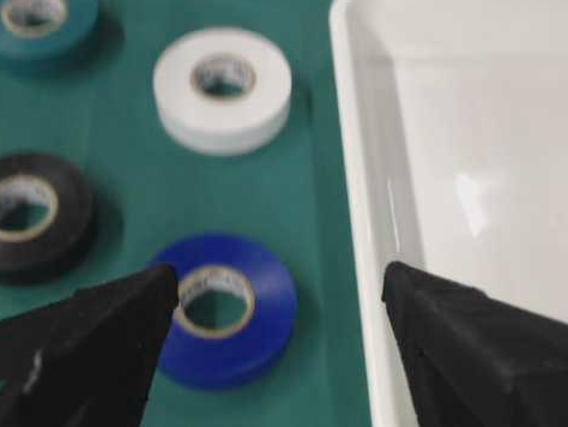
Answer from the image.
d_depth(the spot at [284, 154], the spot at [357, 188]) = 63 millimeters
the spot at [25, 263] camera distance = 365 millimeters
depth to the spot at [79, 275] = 382 millimeters
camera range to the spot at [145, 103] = 446 millimeters
